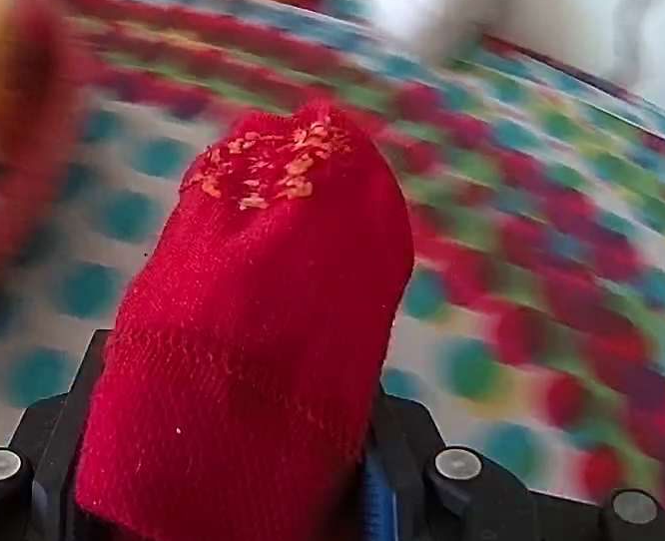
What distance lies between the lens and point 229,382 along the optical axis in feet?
0.262

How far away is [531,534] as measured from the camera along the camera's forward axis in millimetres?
71

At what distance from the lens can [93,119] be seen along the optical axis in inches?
10.19

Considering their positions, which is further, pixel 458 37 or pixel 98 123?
pixel 458 37

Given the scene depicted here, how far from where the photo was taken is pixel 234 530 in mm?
76

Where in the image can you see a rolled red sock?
(259,312)

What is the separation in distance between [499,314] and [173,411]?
16.7 cm

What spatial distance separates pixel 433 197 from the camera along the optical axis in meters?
0.256

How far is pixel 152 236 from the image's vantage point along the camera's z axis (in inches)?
8.81

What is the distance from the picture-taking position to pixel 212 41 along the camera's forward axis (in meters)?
0.309

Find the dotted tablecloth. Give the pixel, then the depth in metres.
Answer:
[577, 312], 0.227 metres

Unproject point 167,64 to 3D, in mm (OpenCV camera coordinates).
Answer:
(-83, -104, 291)

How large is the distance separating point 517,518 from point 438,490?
0.012 m

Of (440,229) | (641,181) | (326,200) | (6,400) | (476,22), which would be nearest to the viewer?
(326,200)

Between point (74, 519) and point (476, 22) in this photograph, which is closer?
point (74, 519)

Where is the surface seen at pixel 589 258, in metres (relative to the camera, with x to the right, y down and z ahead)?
(0.110, -0.003, 0.246)

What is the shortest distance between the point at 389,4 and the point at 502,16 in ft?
0.256

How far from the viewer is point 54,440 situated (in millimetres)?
82

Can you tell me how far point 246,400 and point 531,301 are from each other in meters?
0.172
